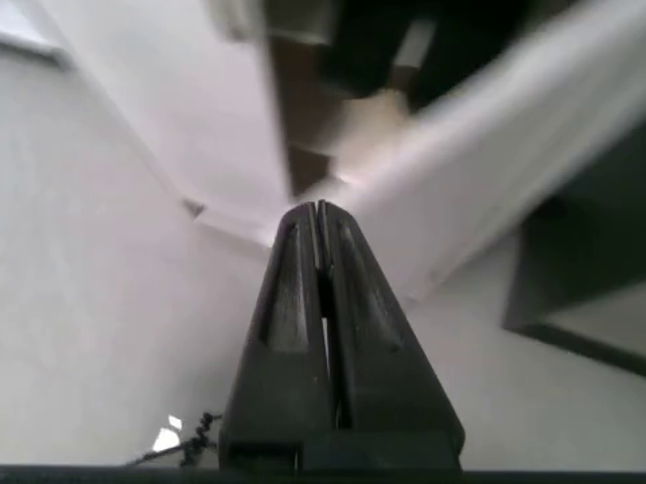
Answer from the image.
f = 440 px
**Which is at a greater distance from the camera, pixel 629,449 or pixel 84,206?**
pixel 84,206

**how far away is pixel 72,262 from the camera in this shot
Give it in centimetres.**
104.0 cm

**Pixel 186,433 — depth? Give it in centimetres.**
93.9 cm

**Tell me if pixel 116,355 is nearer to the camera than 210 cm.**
yes

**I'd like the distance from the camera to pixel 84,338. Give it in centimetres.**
99.4 cm

